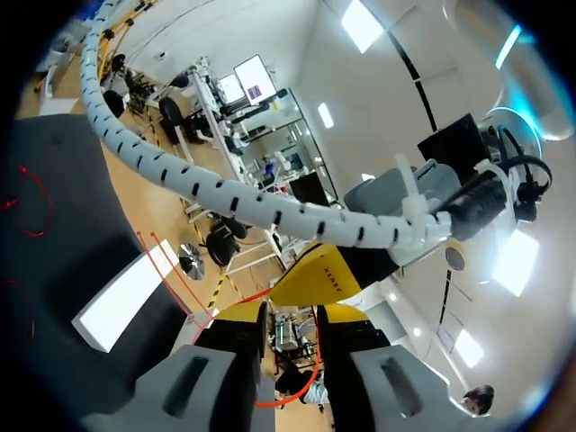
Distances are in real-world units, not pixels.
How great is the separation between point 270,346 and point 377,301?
15.732 feet

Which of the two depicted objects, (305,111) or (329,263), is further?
(305,111)

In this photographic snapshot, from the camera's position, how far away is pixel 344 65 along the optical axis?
6.865 ft

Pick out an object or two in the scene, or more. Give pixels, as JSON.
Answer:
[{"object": "red strap", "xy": [252, 298]}]

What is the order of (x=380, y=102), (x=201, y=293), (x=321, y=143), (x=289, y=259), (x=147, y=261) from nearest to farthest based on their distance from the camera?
1. (x=147, y=261)
2. (x=201, y=293)
3. (x=380, y=102)
4. (x=289, y=259)
5. (x=321, y=143)

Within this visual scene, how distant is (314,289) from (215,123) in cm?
190.5

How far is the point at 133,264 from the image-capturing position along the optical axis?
0.245 m

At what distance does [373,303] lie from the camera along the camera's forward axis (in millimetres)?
5646

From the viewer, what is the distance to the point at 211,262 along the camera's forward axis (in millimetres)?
1986

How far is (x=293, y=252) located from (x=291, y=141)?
10.322 ft

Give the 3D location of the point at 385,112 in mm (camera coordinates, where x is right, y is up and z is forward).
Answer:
(1184, 1378, 1934)

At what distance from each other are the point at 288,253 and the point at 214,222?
2.616 m

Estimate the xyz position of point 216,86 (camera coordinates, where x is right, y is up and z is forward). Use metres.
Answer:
(-0.862, 1.499, 1.627)

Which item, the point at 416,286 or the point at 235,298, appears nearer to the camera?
the point at 235,298

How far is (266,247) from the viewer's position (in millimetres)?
4466

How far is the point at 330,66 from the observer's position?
2477mm

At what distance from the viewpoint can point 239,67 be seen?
1677 mm

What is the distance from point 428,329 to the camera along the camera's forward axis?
106.37 inches
